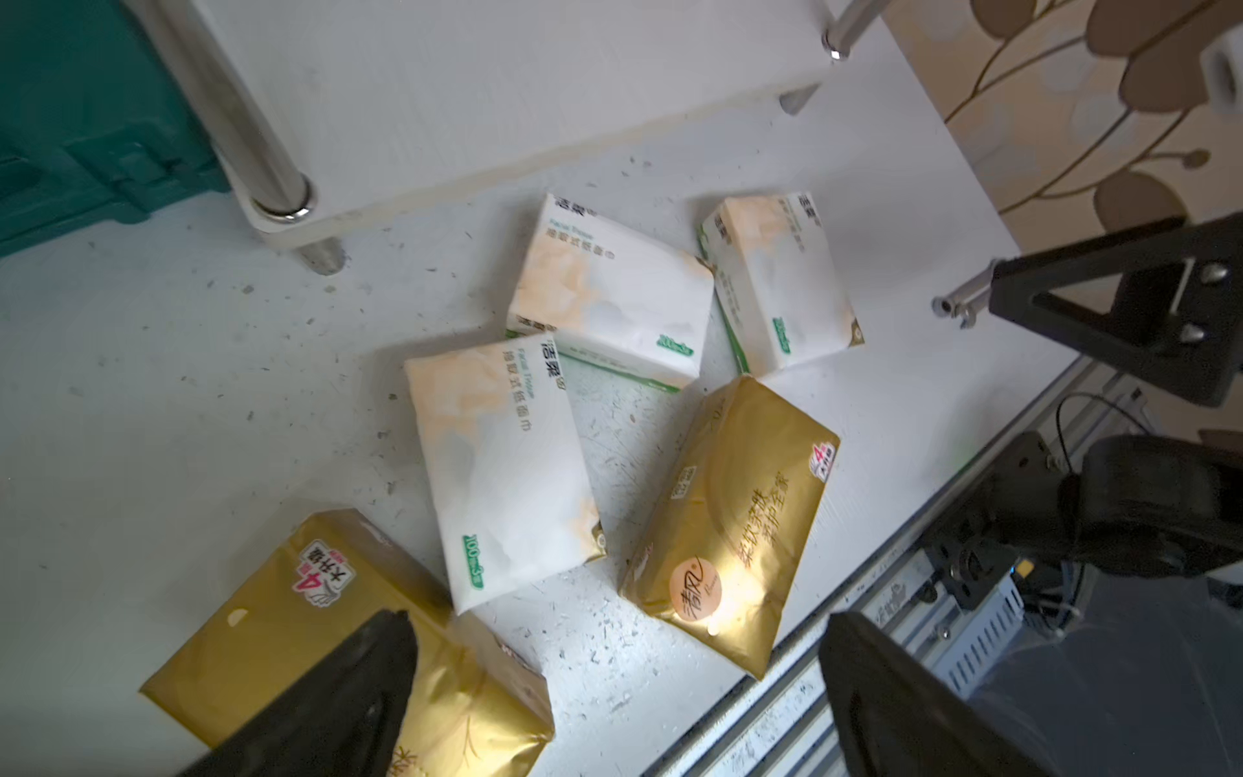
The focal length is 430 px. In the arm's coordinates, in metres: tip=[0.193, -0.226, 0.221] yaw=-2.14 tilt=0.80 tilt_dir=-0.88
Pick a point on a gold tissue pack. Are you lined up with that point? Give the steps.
Gold tissue pack: pixel (733, 512)
Where the gripper would land if lowered straight down: (534, 566)
Error right in the picture ≈ 0.114 m
Error up in the picture ≈ 0.026 m
Picture right, in the arm's axes = (cos(yaw), sin(yaw)) = (cos(-2.14), sin(-2.14)) = (-0.539, -0.842)
Picture up, in the arm's axes = (-sin(yaw), cos(yaw)) = (0.842, -0.539)
Move = error right * picture right + error up * picture up = 0.114 * (-0.539, -0.842) + 0.026 * (0.842, -0.539) = (-0.040, -0.110) m
Target = tip + move = (0.193, -0.226) + (-0.040, -0.110) = (0.153, -0.336) m
Distance to move = sqrt((-0.040)^2 + (-0.110)^2) = 0.117 m
Lined up (within 0.02 m)? 0.117 >= 0.02, so no
